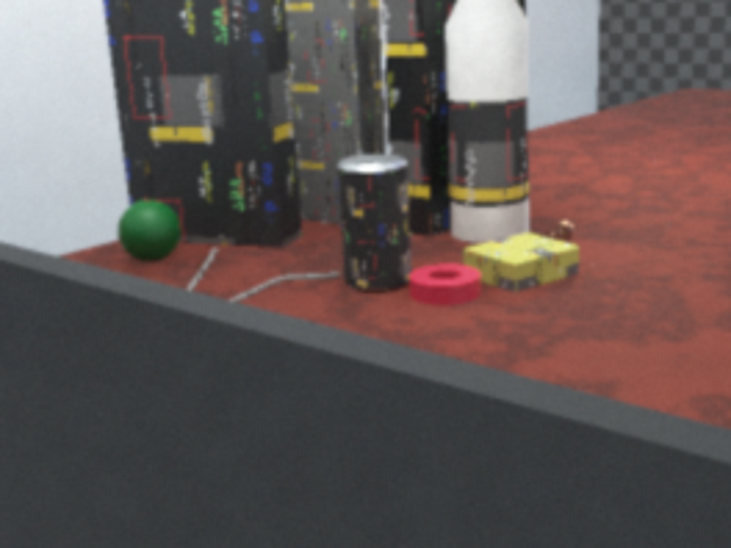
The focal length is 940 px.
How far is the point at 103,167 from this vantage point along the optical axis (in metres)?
1.404

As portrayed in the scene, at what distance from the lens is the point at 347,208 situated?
87.2 centimetres

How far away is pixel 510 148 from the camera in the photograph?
1013 mm

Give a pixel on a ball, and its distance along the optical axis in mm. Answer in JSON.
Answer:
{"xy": [148, 231], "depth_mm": 998}

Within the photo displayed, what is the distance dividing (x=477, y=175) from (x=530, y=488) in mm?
742

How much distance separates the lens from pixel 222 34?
3.314 feet

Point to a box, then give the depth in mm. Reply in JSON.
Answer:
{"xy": [209, 106], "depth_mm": 1042}

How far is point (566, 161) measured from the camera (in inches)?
57.91

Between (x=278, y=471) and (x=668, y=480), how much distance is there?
0.574ft

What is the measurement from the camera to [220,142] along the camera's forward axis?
1.050 m

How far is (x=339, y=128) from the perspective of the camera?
1.116 m

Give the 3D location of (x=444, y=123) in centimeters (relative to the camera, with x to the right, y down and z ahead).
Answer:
(8.9, -17.0, 105.7)

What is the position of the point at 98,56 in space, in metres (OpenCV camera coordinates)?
(-0.383, -0.313, 1.369)

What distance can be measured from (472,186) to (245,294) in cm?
29.1

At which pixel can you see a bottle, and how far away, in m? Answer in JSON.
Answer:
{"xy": [488, 106], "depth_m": 0.996}

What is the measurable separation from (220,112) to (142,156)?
0.118 meters

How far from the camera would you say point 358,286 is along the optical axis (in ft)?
2.912
